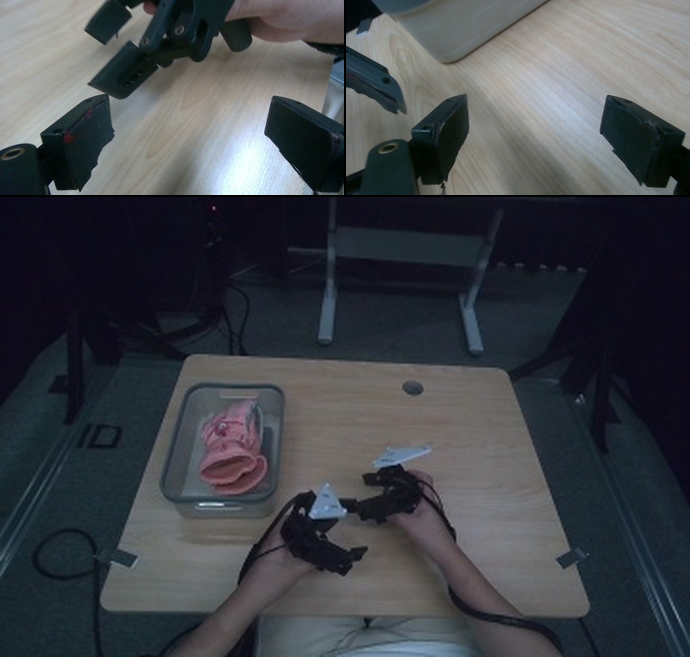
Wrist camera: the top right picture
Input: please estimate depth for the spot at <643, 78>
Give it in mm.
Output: Approximately 150 millimeters
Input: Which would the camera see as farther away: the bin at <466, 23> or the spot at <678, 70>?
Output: The bin at <466, 23>
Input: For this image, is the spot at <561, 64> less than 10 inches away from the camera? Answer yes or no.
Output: Yes
